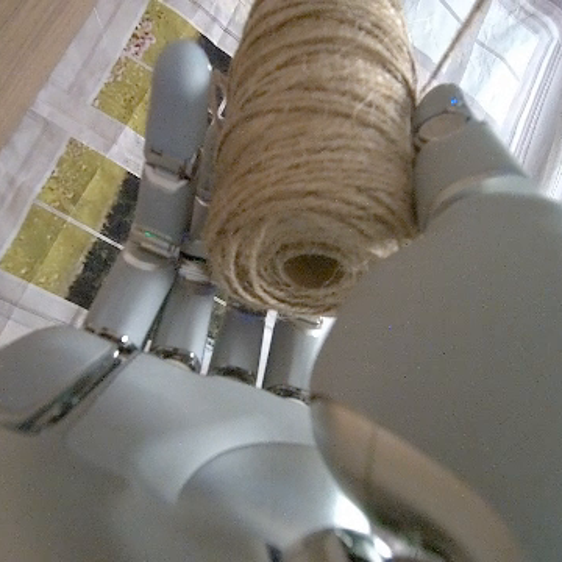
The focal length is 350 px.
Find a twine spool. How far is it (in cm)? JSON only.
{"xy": [311, 211], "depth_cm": 8.1}
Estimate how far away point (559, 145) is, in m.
0.633
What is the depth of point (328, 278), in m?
0.098
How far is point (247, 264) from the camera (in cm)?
9.5
